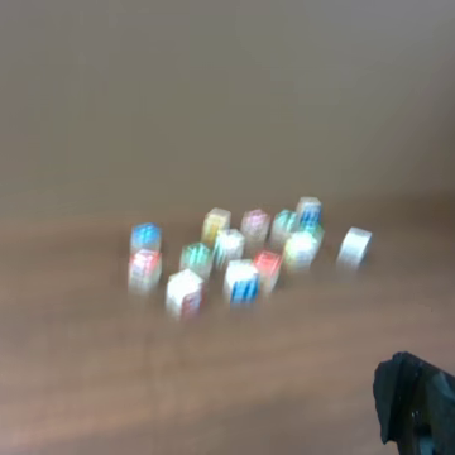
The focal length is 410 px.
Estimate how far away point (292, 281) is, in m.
0.53
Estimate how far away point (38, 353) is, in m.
0.40
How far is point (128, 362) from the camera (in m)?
0.40
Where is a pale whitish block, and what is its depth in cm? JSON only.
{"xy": [185, 285], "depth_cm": 46.1}
